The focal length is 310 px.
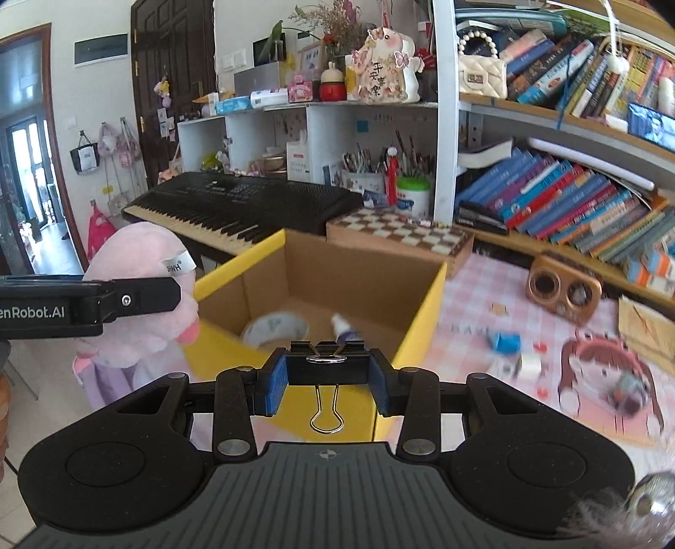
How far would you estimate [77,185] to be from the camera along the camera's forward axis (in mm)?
1716

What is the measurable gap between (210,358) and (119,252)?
0.18m

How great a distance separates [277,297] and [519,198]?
0.55 m

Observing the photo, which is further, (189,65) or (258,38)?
(189,65)

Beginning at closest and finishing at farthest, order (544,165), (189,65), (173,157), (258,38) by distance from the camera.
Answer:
(544,165) < (258,38) < (189,65) < (173,157)

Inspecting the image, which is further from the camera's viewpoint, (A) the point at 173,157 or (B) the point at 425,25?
(A) the point at 173,157

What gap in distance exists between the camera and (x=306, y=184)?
860 millimetres

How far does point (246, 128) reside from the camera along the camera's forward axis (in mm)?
1073

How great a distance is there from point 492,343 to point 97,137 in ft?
8.62

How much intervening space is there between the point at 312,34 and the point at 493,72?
0.73 metres

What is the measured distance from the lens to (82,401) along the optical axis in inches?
42.89

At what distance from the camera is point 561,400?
0.949 ft

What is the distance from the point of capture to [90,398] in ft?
2.54

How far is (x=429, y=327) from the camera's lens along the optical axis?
34.3 centimetres

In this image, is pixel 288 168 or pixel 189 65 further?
pixel 189 65

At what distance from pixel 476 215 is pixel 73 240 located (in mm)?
2575

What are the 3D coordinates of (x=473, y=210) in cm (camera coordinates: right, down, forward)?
(33.0, -15.8, 64.1)

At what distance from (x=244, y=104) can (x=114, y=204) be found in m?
1.71

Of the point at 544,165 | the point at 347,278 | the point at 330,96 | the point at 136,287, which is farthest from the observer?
the point at 330,96

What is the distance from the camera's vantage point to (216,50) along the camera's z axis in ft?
3.86

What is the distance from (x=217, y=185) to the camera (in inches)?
38.63

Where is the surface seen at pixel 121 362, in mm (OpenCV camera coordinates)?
(-129, 51, 164)

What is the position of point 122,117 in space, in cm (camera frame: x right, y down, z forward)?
(-156.3, -125.6, 180.9)
